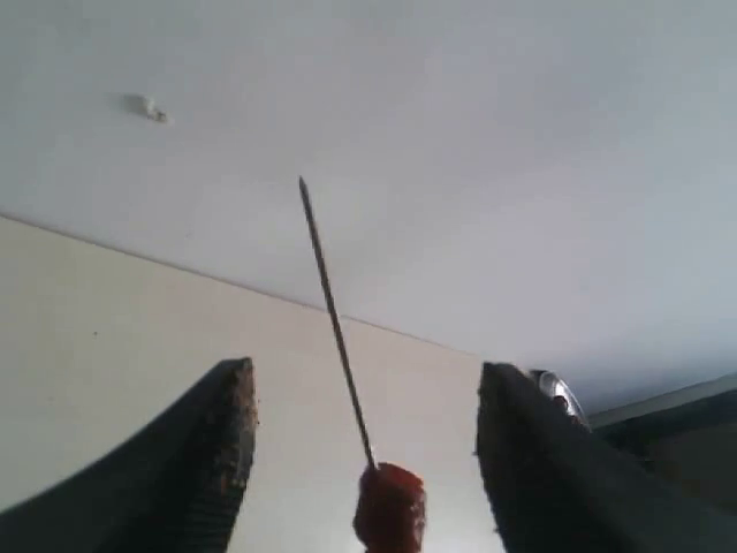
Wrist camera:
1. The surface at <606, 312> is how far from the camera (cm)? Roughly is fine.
72 cm
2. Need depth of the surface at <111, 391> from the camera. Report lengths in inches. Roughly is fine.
13 in
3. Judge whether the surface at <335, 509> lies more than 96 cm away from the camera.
No
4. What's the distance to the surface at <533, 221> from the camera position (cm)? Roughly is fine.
47 cm
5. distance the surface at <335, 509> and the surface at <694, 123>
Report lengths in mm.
381 mm
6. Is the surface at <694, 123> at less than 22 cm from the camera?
No
